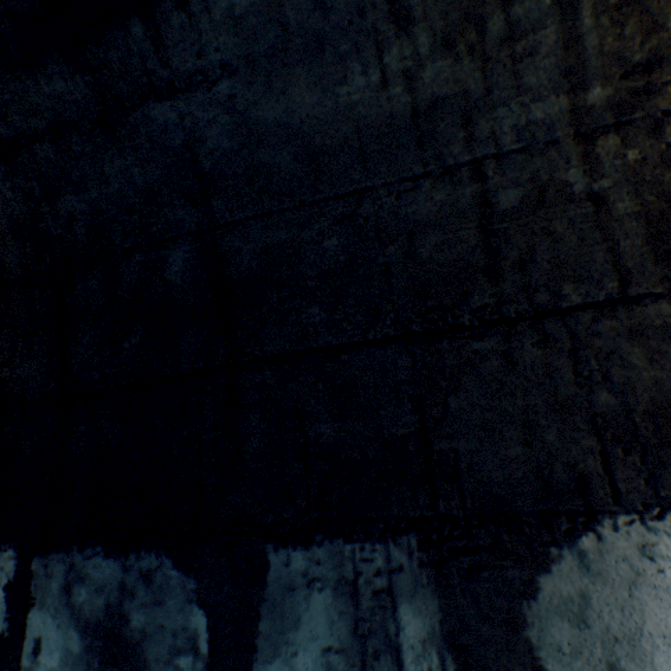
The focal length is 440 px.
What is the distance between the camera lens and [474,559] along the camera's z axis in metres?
0.79

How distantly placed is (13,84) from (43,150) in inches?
6.1

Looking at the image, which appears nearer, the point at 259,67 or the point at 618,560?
the point at 618,560

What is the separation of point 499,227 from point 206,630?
948mm

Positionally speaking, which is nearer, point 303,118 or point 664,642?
point 664,642

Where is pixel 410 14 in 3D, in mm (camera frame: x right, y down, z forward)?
(142, -621, 805)

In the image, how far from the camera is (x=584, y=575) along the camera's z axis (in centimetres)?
74

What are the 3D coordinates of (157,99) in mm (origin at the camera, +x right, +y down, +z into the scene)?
(-408, -543, 944)

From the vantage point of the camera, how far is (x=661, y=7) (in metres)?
0.74

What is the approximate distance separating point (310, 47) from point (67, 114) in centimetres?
61

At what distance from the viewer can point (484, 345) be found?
855mm

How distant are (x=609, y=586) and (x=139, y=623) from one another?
33.3 inches

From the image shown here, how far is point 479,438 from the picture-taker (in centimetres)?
83

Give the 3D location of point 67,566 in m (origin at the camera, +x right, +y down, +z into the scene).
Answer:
(-0.60, 0.50, 1.01)

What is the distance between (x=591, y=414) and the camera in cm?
79

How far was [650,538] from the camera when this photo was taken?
0.73 meters

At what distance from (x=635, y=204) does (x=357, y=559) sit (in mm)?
804

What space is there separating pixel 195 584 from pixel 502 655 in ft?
1.82

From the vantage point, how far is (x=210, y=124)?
946mm

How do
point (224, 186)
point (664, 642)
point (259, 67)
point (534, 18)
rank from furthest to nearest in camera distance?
point (224, 186) > point (259, 67) > point (534, 18) > point (664, 642)

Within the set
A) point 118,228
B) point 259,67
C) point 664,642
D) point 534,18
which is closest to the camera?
point 664,642

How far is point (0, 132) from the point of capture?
1027 millimetres
